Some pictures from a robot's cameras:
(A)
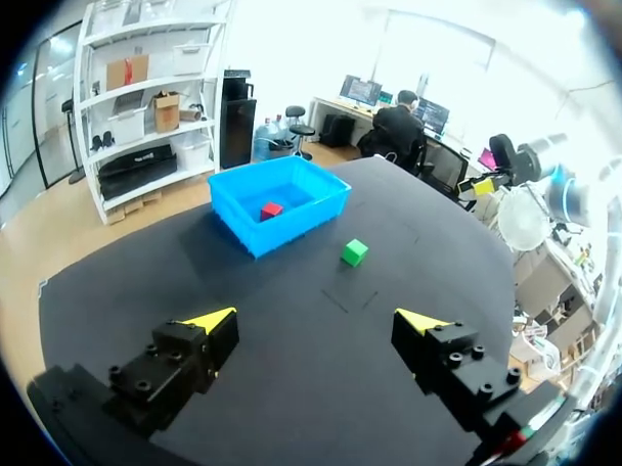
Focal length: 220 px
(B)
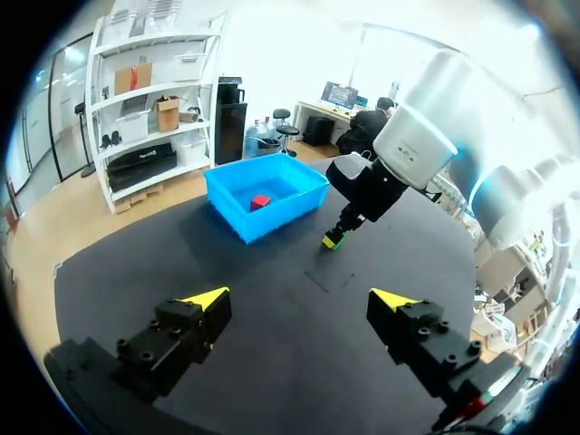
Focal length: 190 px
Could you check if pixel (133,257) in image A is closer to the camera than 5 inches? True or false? False.
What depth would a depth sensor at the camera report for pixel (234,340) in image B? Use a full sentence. The camera sees pixel (234,340) in image B at a depth of 8.1 inches.
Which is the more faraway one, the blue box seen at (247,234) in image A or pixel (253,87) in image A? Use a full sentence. In terms of distance to the camera, between the blue box seen at (247,234) in image A and pixel (253,87) in image A the larger belongs to pixel (253,87) in image A.
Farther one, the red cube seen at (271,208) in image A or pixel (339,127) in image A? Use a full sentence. Of the red cube seen at (271,208) in image A and pixel (339,127) in image A, the camera is farther from pixel (339,127) in image A.
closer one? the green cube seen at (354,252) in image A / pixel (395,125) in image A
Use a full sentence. Of the green cube seen at (354,252) in image A and pixel (395,125) in image A, the shallower in depth is the green cube seen at (354,252) in image A.
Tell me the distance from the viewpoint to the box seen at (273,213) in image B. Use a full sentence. Looking through the camera, the box seen at (273,213) in image B is about 12.9 inches away.
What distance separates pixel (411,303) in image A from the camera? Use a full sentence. Seen from the camera, pixel (411,303) in image A lies at a depth of 12.5 inches.
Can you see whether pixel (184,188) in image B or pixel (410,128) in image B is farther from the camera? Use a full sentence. Between pixel (184,188) in image B and pixel (410,128) in image B, the more distant from the lens is pixel (184,188) in image B.
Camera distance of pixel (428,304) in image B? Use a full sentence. The distance from the camera to pixel (428,304) in image B is 2.7 inches.
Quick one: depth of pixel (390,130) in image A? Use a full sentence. The camera sees pixel (390,130) in image A at a depth of 66.3 inches.
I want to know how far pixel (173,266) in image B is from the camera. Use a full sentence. In camera coordinates, pixel (173,266) in image B has a depth of 10.2 inches.
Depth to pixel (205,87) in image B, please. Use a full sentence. In camera coordinates, pixel (205,87) in image B has a depth of 55.3 inches.
